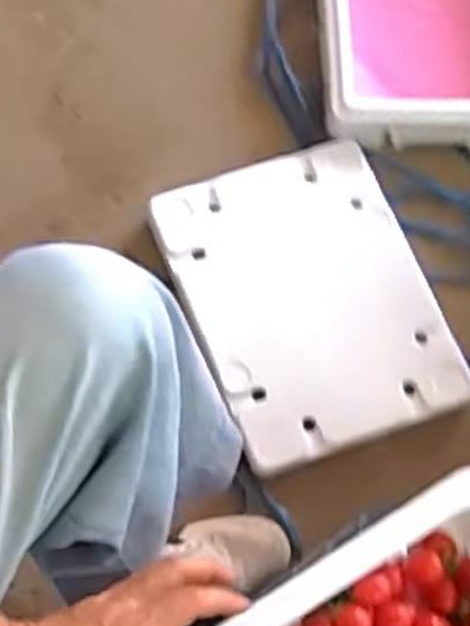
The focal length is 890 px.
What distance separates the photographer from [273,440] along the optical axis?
926 millimetres

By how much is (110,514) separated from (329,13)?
0.790 metres

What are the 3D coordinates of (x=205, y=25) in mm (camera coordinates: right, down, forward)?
(-37, -344, 1190)

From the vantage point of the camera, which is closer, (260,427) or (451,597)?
(451,597)

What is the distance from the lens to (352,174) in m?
1.072

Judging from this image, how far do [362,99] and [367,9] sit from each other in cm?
16.3

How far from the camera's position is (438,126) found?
109.2 centimetres

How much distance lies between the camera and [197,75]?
3.837 ft

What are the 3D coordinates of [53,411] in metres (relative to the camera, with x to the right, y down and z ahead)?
(-0.101, 0.055, 0.490)

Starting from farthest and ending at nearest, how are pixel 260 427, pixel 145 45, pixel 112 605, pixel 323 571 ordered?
pixel 145 45 → pixel 260 427 → pixel 323 571 → pixel 112 605

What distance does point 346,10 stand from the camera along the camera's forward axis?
1152 mm

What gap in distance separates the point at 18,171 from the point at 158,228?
0.578 ft

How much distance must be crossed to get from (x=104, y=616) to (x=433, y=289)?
65.1 centimetres

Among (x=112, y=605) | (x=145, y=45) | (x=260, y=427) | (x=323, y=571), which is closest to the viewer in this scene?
(x=112, y=605)

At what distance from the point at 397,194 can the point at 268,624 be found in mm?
660

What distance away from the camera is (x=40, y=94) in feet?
3.610

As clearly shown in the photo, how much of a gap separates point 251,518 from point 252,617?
318 mm

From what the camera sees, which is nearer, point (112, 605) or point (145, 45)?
point (112, 605)

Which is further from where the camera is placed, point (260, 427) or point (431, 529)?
point (260, 427)

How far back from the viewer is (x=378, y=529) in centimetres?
59.2

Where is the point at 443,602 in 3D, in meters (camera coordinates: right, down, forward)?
(0.146, 0.201, 0.596)

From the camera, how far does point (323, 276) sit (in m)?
1.014

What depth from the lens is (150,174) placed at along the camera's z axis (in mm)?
1057
